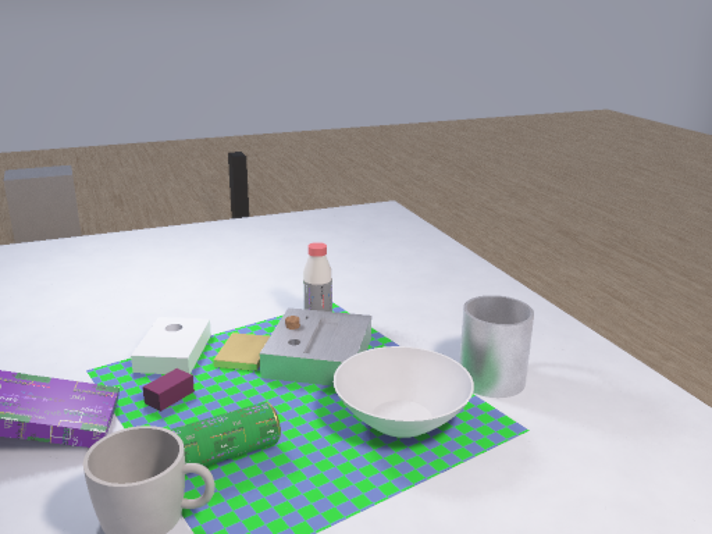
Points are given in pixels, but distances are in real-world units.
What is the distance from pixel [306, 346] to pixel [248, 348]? around 0.104 metres
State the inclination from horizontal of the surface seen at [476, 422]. around 0°
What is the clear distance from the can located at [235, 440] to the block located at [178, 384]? around 0.102 metres
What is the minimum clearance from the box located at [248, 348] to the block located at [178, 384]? around 0.063 metres
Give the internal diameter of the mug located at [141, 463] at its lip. around 0.091 metres
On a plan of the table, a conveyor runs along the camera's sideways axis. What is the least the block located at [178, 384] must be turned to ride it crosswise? around 35°
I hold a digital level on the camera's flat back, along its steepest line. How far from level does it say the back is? around 67°
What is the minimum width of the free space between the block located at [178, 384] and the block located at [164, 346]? around 0.026 metres
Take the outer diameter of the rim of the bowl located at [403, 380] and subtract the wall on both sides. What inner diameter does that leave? around 0.174 metres
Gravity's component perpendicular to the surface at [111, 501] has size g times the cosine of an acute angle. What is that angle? around 87°
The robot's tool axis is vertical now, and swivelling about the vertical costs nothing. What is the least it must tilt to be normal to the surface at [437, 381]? around 49°
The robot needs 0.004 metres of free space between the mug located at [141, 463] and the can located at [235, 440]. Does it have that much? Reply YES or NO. YES
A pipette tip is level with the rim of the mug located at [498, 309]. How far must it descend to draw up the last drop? around 0.108 metres
